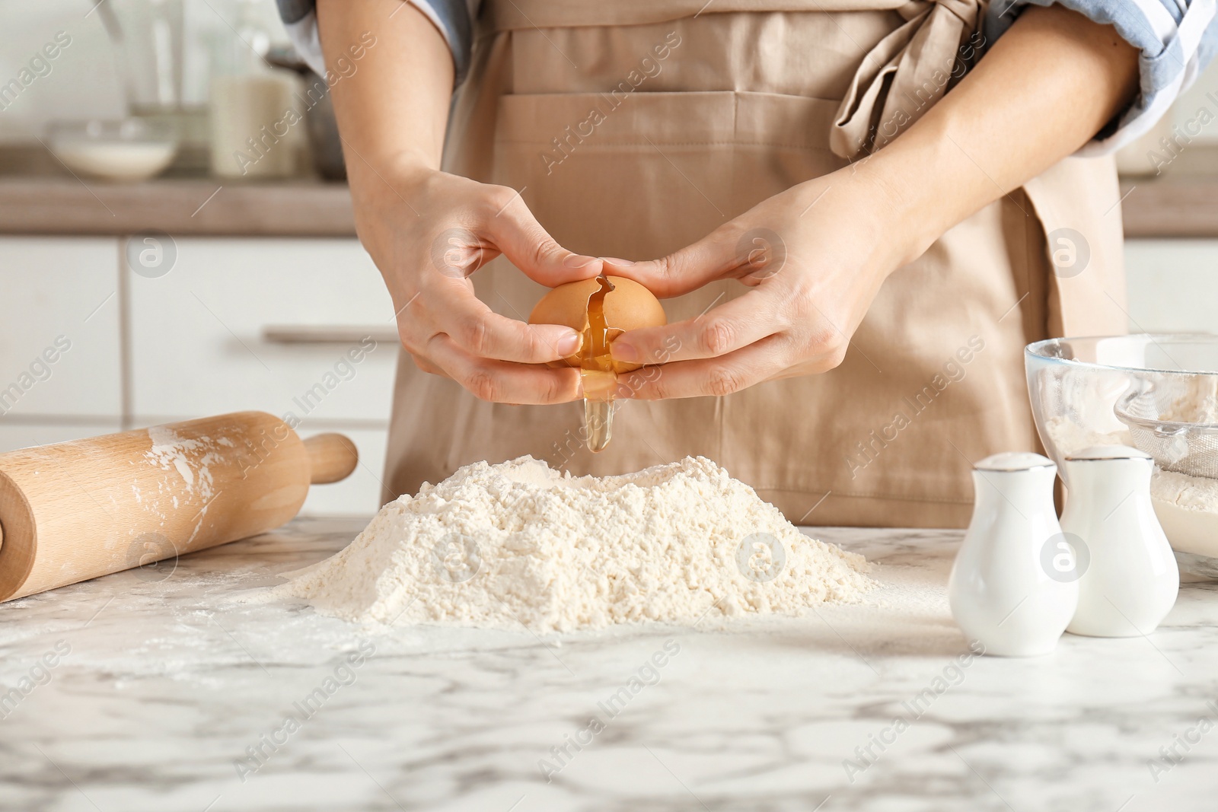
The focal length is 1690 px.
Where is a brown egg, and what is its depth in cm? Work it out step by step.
Pixel: (615, 312)
Edges: (529, 314), (663, 310)
Size in the image = sqrt((663 - 529)^2 + (314 - 310)^2) = 134 px
True size: about 6.2 cm
Depth = focal length * true size / size in the image = 1690 * 6.2 / 134 = 78.2 cm
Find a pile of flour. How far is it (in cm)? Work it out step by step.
Pixel: (576, 554)
Edges: (274, 588), (864, 559)
Size in the image = sqrt((864 - 274)^2 + (588 - 559)^2) = 591 px
True size: about 26.0 cm
Depth = focal length * true size / size in the image = 1690 * 26.0 / 591 = 74.3 cm
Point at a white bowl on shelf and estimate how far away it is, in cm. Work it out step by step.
Pixel: (113, 148)
Edges: (48, 144), (176, 152)
Size in the image = sqrt((176 - 48)^2 + (152 - 144)^2) = 128 px
True size: about 12.9 cm
Depth = focal length * true size / size in the image = 1690 * 12.9 / 128 = 170.3 cm
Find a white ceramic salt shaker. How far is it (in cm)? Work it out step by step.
Pixel: (1011, 559)
Edges: (1014, 452), (1014, 657)
Size in the image = 657 - 452 = 205 px
True size: about 8.1 cm
Depth = focal length * true size / size in the image = 1690 * 8.1 / 205 = 66.8 cm
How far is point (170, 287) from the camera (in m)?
1.550
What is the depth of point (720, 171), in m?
0.917
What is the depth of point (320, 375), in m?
1.561
